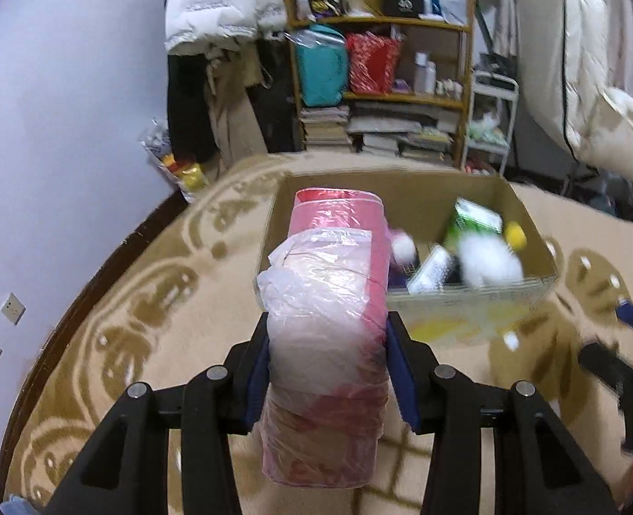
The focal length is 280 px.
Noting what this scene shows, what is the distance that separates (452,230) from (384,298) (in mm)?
211

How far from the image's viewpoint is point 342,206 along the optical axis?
0.409ft

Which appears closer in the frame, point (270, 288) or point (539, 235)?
point (270, 288)

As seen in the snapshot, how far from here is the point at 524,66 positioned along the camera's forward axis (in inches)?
24.50

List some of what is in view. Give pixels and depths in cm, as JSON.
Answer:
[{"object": "cardboard box", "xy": [511, 199], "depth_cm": 23.4}, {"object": "pink roll", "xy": [330, 328], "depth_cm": 10.2}, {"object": "rug", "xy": [122, 314], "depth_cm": 30.6}]

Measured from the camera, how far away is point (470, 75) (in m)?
0.74

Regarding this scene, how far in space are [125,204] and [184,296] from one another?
0.96 metres

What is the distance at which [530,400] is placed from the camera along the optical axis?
5.4 cm

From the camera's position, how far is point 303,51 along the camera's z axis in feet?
2.66

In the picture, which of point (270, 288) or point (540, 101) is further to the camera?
point (540, 101)

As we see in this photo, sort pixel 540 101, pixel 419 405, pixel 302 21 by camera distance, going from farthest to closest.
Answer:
pixel 302 21 > pixel 540 101 > pixel 419 405

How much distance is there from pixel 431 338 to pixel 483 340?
74mm

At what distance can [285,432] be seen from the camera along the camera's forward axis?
97mm

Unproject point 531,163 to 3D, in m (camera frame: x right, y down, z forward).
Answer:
(1.135, -0.493, 1.090)

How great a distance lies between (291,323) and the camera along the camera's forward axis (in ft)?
0.34

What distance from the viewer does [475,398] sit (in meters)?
0.06

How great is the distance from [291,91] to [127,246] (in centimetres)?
98.3

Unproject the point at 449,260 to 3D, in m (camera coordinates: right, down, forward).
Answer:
(0.110, 0.003, 0.214)
